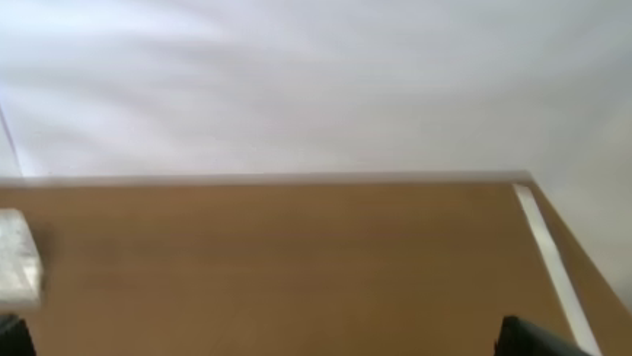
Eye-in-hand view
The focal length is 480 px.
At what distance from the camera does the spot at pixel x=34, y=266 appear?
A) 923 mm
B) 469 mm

B

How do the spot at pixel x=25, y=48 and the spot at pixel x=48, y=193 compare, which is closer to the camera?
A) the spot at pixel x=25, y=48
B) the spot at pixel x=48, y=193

A

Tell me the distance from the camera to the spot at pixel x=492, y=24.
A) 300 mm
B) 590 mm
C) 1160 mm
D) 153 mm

B

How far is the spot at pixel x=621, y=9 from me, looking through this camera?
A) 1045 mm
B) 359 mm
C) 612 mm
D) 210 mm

C

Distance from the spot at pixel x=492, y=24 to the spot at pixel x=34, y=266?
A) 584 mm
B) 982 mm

A

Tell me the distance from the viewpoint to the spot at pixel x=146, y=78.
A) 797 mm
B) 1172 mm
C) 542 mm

C

